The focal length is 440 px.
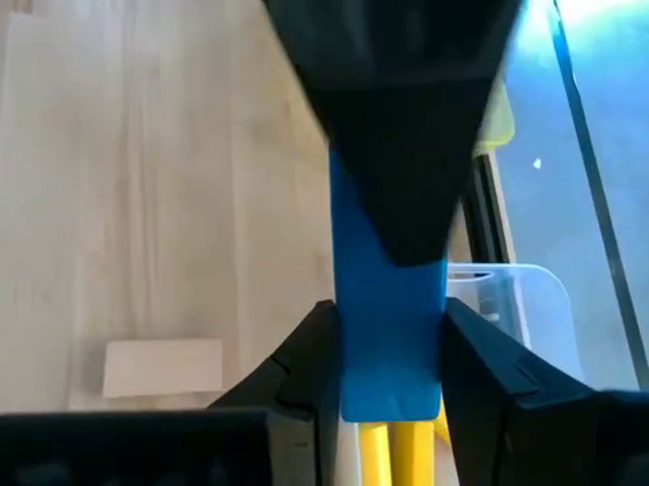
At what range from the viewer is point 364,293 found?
92 mm

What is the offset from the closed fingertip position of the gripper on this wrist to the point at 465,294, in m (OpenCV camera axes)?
(0.096, 0.022, 0.232)

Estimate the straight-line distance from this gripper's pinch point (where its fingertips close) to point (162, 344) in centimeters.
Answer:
18.0

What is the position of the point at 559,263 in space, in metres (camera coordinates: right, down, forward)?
(0.833, 0.075, 1.521)

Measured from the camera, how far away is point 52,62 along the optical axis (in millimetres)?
283

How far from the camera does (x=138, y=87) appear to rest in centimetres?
29.8

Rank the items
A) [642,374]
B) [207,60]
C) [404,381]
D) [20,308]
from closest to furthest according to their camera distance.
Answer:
[404,381], [20,308], [207,60], [642,374]

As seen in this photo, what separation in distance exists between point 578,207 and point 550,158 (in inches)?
8.32

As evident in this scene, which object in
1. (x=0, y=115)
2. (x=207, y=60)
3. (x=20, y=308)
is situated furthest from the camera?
(x=207, y=60)

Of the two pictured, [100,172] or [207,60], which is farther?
[207,60]

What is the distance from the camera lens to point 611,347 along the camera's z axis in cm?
150.7

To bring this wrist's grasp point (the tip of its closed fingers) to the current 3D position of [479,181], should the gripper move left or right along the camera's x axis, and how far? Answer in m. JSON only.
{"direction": "right", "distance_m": 0.116}

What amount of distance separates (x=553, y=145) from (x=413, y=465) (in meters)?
1.709

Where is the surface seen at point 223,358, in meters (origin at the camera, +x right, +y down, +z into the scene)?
(-0.061, 0.071, 0.270)

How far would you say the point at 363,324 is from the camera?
93 mm

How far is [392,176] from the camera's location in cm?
7.6

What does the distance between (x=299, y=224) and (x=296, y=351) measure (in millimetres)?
236

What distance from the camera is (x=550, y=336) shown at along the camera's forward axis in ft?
1.098

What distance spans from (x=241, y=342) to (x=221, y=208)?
0.292 feet

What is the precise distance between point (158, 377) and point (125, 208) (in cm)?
10.5

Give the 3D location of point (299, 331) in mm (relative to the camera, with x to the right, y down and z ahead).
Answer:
(-5, 18, 88)

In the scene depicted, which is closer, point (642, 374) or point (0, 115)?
point (0, 115)

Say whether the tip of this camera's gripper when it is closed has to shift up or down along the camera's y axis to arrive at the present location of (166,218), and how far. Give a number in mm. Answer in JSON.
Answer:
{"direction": "up", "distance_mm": 35}

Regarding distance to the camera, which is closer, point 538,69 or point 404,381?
point 404,381

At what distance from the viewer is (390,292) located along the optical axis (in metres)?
0.091

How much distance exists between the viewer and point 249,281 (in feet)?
0.948

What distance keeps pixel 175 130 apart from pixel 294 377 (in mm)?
268
